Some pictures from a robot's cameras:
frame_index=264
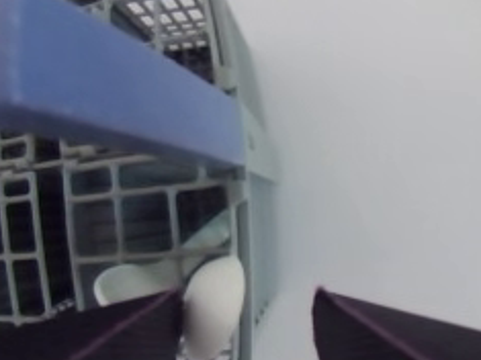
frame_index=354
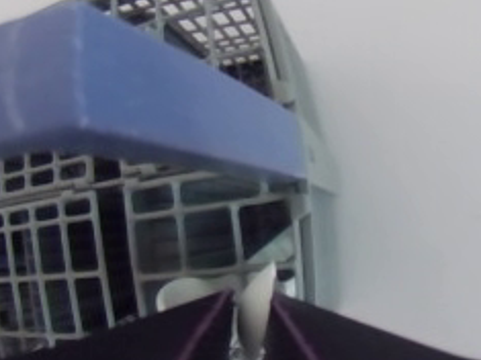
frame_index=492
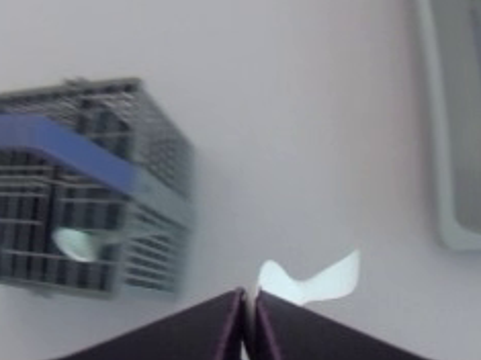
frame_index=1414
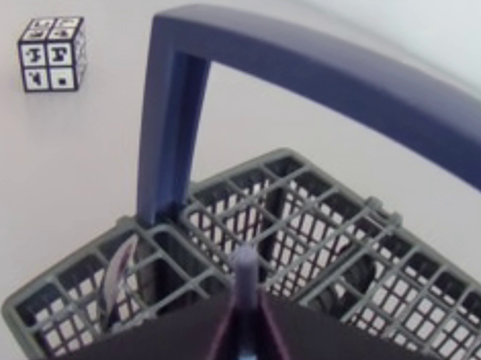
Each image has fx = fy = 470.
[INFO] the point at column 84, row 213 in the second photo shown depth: 14.5 cm
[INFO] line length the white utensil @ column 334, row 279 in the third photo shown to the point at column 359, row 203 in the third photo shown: 6.4 cm
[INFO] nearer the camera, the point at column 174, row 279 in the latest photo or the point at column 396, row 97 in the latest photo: the point at column 396, row 97 in the latest photo
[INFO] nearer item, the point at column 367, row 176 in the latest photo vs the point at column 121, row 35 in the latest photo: the point at column 367, row 176 in the latest photo
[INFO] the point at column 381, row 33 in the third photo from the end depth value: 24.0 cm
